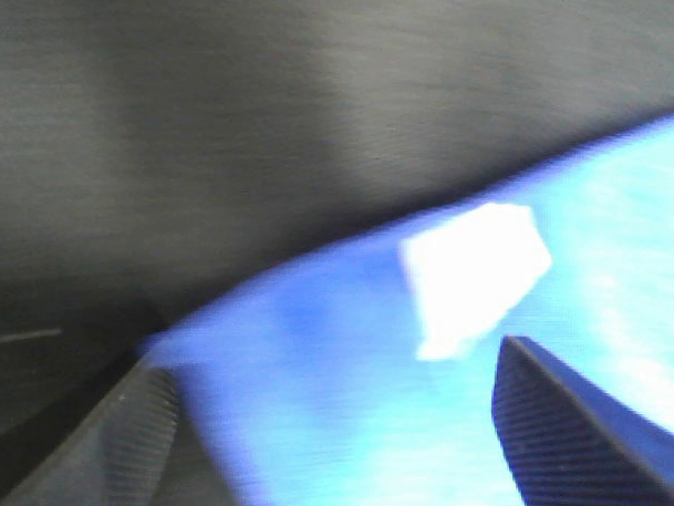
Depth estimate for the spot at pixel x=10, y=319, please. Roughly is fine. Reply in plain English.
From where the picture was taken, the spot at pixel x=10, y=319 is about 4 in away.

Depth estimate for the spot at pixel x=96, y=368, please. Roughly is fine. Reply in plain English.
From where the picture was taken, the spot at pixel x=96, y=368 is about 5 in away.

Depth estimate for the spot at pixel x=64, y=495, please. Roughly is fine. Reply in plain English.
From where the picture was taken, the spot at pixel x=64, y=495 is about 3 in away.

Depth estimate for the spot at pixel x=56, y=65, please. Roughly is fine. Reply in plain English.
From where the picture was taken, the spot at pixel x=56, y=65 is about 4 in away.

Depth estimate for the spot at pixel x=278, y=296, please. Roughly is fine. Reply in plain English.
From where the picture was taken, the spot at pixel x=278, y=296 is about 5 in away.

